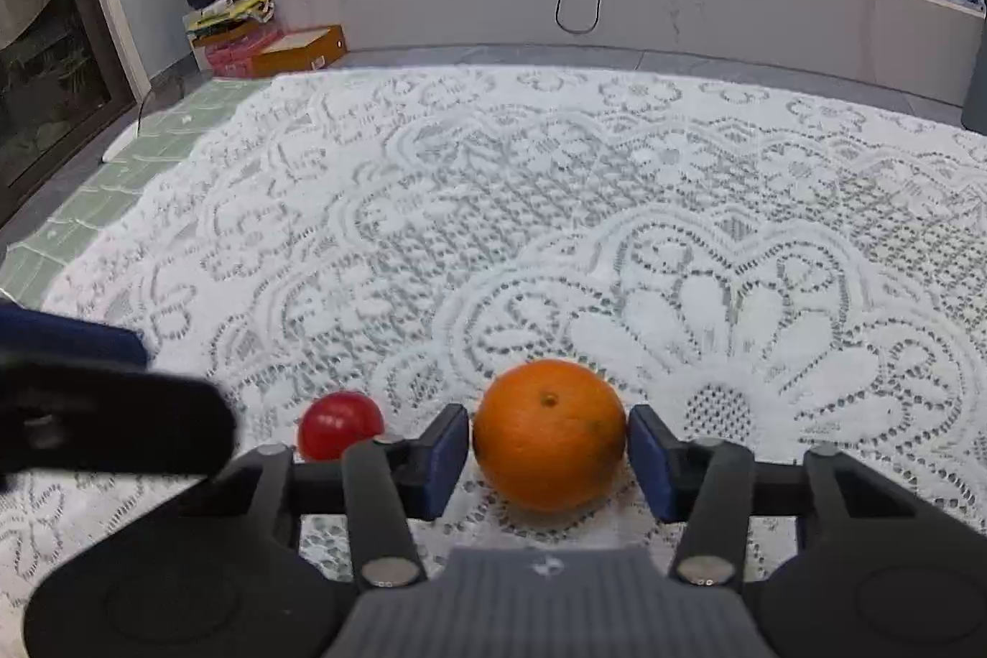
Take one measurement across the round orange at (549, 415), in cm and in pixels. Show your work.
Actual size ≈ 4.6 cm
Endpoints: (549, 360), (549, 511)
Size in pixels = 511 - 360 = 151 px
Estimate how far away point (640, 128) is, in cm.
33.4
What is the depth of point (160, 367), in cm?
22.1
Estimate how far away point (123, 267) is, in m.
0.28
